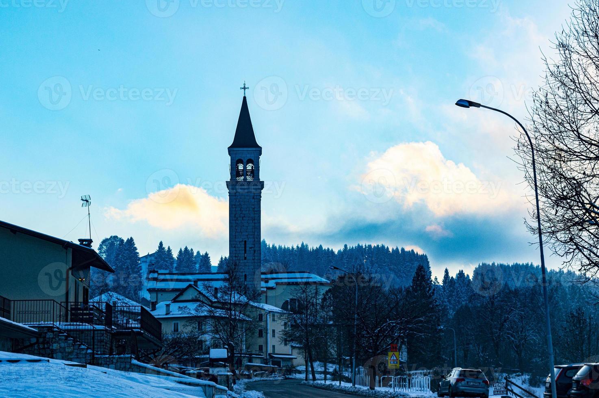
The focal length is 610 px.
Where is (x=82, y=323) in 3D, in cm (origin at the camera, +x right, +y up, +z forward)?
(-887, -508, 2492)

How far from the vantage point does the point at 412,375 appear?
5294cm

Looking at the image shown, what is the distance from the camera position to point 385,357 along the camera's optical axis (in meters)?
44.5

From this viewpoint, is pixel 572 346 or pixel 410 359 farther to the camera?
pixel 410 359

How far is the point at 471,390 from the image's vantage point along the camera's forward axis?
86.8ft

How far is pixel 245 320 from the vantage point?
58.8m

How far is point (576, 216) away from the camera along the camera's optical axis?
1775 cm

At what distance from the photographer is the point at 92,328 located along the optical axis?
24672 mm

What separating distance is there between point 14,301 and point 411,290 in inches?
2270

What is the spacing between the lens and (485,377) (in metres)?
26.6

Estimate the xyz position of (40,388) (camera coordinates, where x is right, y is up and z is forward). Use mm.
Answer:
(-4652, -3392, 10945)

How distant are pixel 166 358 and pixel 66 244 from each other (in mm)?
19755

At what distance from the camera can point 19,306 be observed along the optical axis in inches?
995

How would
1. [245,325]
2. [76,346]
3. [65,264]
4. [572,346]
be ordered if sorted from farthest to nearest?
1. [245,325]
2. [572,346]
3. [65,264]
4. [76,346]

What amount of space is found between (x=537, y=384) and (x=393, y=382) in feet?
94.6

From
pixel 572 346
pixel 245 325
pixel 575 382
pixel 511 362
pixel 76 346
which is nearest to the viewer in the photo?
pixel 575 382

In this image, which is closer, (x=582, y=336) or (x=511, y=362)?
(x=582, y=336)

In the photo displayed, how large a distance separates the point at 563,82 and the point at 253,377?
63.8 meters

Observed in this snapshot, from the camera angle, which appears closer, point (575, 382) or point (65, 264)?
point (575, 382)

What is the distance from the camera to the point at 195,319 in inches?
2761

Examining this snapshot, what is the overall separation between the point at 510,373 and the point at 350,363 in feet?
58.8

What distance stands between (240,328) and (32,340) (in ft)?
120

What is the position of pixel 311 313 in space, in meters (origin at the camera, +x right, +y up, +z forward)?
(1.35, -12.84, 68.50)
